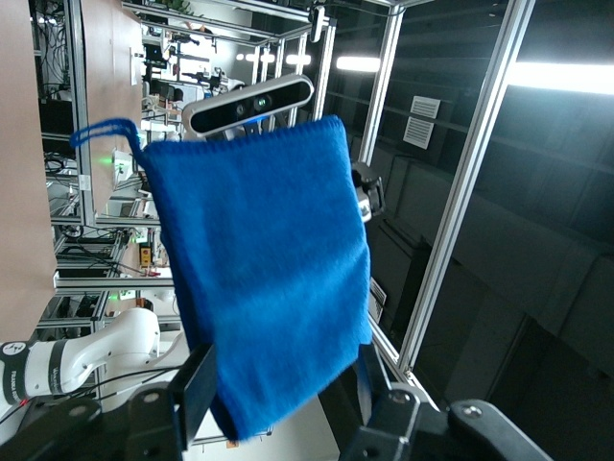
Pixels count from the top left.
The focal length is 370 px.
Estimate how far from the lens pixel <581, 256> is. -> 1792 millimeters
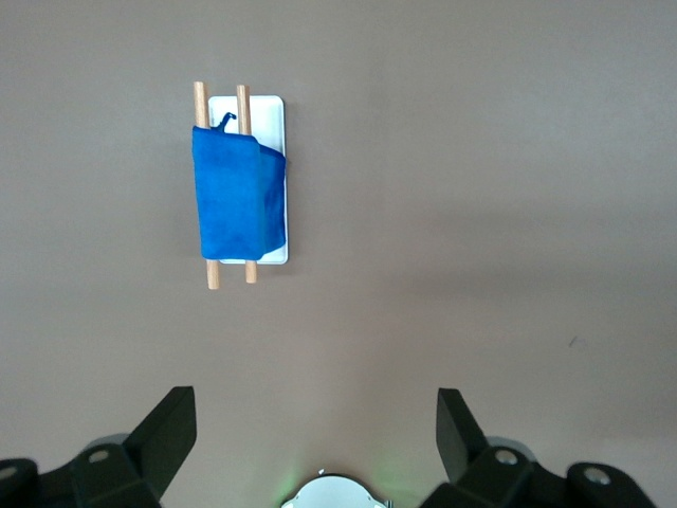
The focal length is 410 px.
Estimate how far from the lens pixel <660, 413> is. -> 660 millimeters
